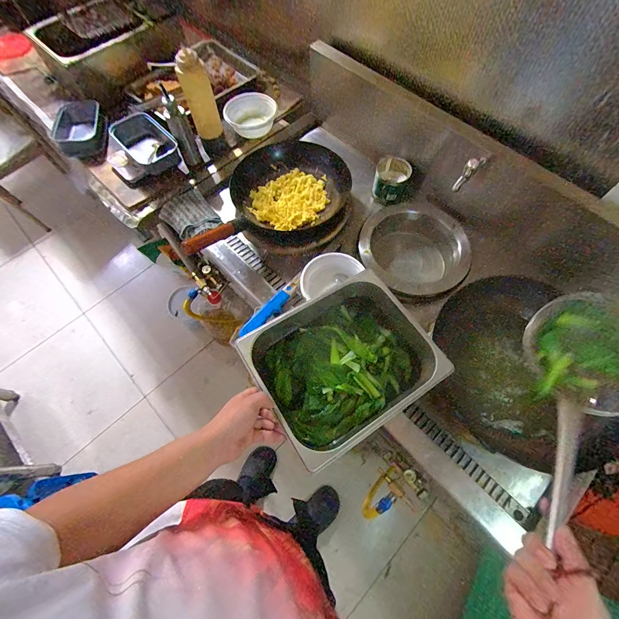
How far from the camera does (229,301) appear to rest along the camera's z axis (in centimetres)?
130.0

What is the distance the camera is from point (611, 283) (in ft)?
2.42

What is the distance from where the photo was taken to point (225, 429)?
17.09 inches

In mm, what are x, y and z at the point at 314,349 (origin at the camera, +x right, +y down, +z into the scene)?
(11, 82, 634)

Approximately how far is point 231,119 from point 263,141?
0.371ft

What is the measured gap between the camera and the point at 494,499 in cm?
64.1

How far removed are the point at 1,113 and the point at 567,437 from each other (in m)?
2.28

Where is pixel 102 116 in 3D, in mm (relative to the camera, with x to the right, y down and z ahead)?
(-677, -631, 1001)

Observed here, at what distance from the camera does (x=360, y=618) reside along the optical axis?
120.2 centimetres

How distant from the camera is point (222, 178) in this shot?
3.248ft

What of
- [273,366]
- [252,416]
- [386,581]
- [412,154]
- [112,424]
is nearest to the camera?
[252,416]

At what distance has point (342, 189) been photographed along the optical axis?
883 mm

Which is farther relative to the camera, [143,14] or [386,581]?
[386,581]

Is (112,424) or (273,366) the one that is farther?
(112,424)

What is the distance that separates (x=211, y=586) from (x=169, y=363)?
138.9cm

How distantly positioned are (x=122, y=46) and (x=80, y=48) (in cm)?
11.5

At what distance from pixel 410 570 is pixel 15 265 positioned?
7.775 ft

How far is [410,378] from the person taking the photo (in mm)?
623

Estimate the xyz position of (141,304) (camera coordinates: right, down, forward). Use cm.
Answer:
(-91.7, -3.0, 167.1)

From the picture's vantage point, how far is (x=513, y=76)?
0.68 m

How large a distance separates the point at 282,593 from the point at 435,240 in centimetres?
84.3

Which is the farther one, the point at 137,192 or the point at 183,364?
the point at 183,364

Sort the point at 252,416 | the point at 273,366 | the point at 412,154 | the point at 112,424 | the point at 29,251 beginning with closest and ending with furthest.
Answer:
the point at 252,416 < the point at 273,366 < the point at 412,154 < the point at 112,424 < the point at 29,251
